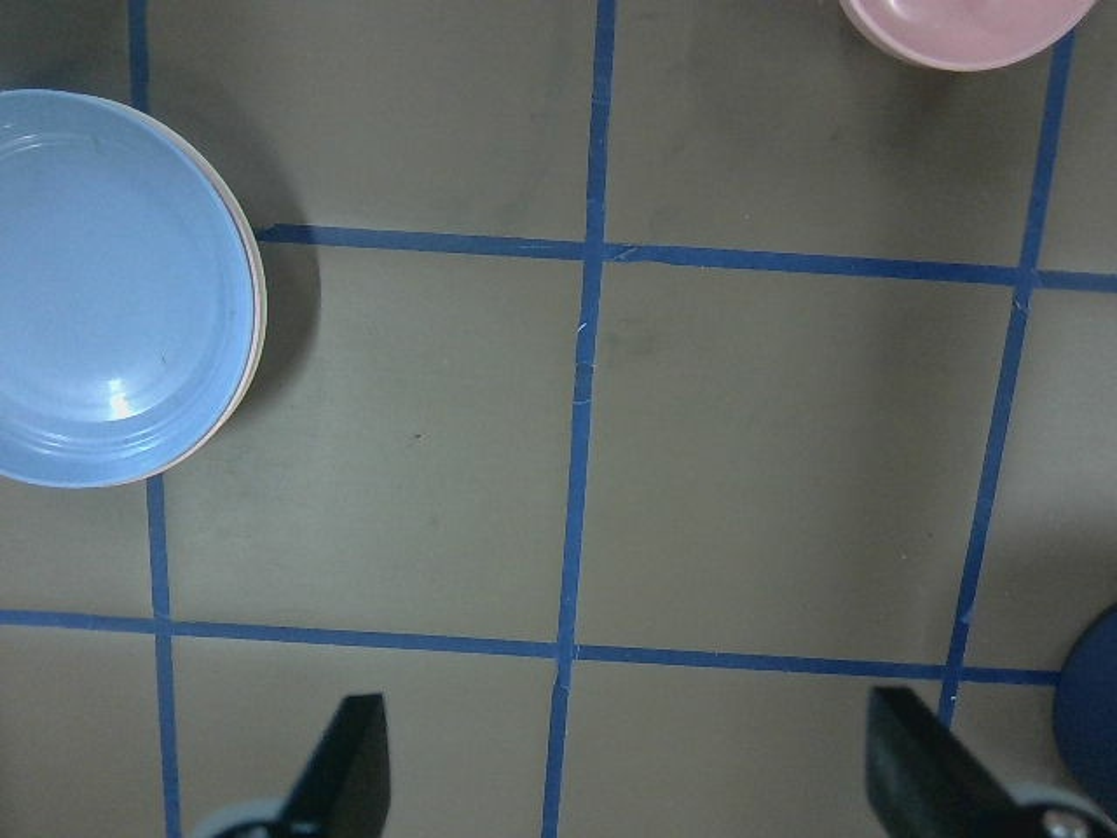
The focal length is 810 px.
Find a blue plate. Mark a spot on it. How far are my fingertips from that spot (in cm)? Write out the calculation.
Where the fingertips would meet: pixel (621, 711), depth ≈ 16.0 cm
Blue plate: pixel (130, 261), depth ≈ 44.2 cm
Ahead = object depth − fingertip depth = 44.2 − 16.0 = 28.2 cm
Right of the fingertips ≈ -24.7 cm
Down from the fingertips ≈ -14.4 cm
Distance = √(ahead² + right² + down²) = √(28.2² + (-24.7)² + (-14.4)²) = 40.2 cm
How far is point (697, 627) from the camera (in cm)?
49.2
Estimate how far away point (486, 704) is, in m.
0.506
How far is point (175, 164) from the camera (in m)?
0.416
